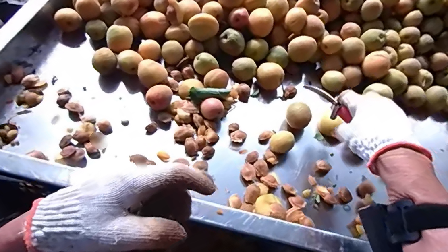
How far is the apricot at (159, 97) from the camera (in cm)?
45.5
